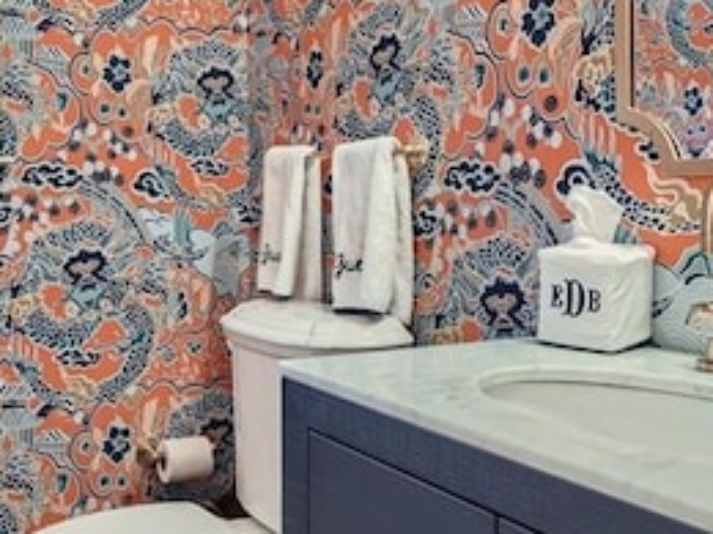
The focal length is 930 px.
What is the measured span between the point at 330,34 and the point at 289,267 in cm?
52

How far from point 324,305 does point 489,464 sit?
1.13 m

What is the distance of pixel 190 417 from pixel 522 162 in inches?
45.9

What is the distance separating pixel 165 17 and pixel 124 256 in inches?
23.0

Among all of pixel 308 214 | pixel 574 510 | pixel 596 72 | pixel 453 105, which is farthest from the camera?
pixel 308 214

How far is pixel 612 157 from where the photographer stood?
54.1 inches

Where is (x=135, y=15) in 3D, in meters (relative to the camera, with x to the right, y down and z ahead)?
(-0.53, -0.61, 2.18)

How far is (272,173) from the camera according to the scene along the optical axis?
2.03m

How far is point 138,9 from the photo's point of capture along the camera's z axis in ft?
7.17

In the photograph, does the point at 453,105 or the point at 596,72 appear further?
the point at 453,105

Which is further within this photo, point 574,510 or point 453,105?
point 453,105

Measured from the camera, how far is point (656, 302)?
1325mm

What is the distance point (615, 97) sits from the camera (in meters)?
1.36

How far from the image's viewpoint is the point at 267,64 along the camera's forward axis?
7.43ft

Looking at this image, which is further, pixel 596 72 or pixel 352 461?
pixel 596 72

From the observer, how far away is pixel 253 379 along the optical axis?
1891 millimetres

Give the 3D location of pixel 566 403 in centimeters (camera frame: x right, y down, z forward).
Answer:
(27, 18, 122)

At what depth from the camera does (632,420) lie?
1.19 meters

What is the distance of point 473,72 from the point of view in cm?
162

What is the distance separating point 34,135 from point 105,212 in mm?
238

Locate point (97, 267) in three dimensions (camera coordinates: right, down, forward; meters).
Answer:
(-0.61, 0.00, 2.18)

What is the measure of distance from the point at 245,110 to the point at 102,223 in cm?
46

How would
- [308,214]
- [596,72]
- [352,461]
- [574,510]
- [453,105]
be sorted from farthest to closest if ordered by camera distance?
[308,214] → [453,105] → [596,72] → [352,461] → [574,510]
